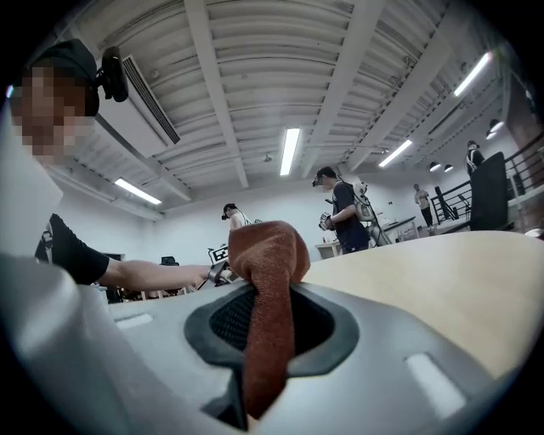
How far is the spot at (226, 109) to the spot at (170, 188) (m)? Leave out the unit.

2.43

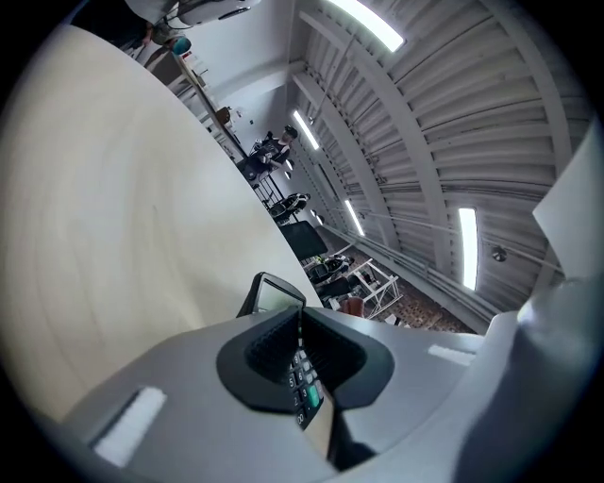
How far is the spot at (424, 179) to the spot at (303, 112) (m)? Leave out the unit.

4.10

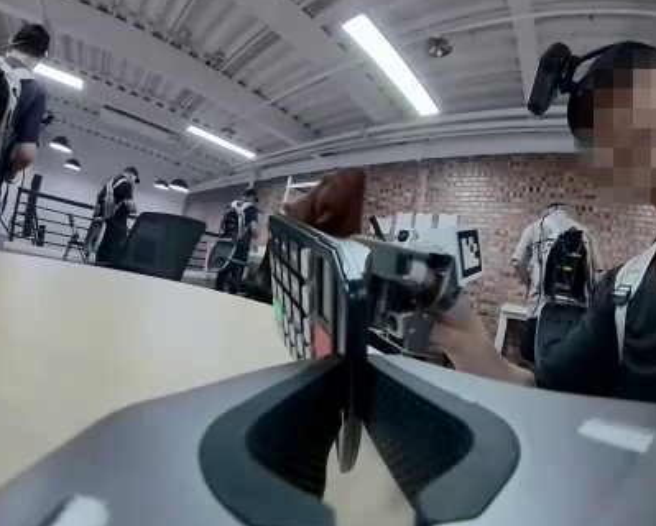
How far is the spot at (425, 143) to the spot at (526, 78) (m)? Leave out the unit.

1.42

